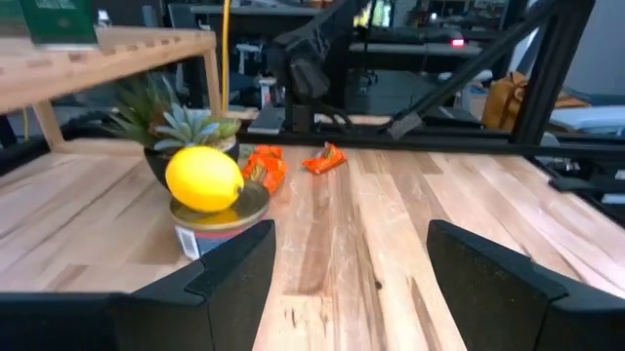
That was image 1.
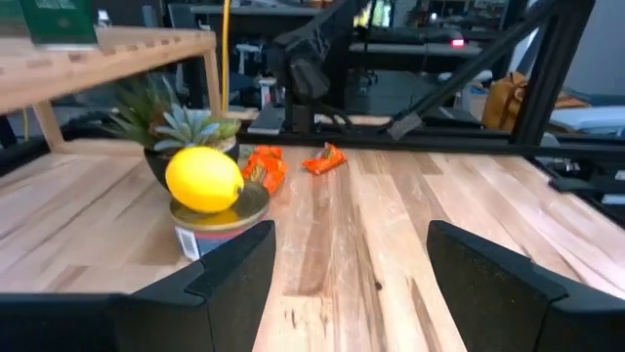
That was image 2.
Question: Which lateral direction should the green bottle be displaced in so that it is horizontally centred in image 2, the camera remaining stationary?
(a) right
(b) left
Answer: a

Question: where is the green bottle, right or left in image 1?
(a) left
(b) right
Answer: a

